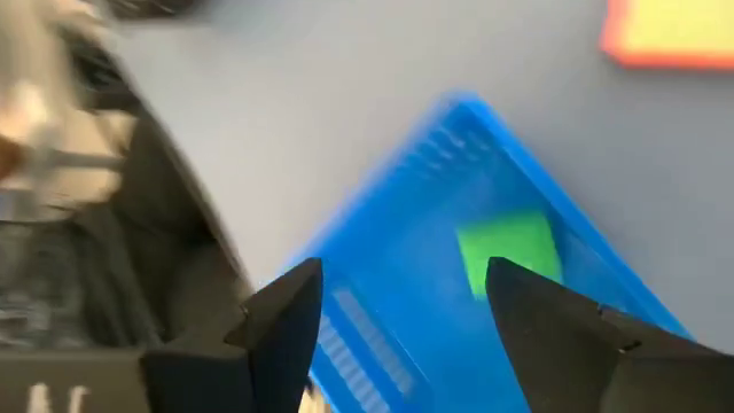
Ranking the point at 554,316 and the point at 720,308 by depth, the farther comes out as the point at 720,308.
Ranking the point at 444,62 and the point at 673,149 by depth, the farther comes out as the point at 444,62.
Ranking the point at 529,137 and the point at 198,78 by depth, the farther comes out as the point at 198,78.
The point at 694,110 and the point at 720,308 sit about 7.4 cm from each other.
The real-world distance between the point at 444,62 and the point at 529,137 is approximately 5.4 cm.
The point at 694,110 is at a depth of 13.1 cm.
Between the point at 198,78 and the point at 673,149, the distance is 30.0 cm.
